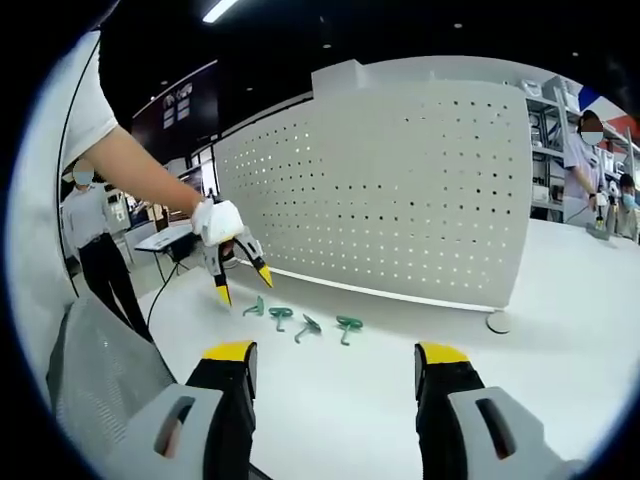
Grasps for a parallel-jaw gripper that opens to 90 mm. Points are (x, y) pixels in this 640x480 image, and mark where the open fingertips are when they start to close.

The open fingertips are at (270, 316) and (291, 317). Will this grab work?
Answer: No

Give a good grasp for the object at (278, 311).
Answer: [[283, 327], [289, 307]]

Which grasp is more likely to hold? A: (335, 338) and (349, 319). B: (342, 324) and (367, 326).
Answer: A

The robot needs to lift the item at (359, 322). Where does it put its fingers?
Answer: [[331, 320], [369, 327]]

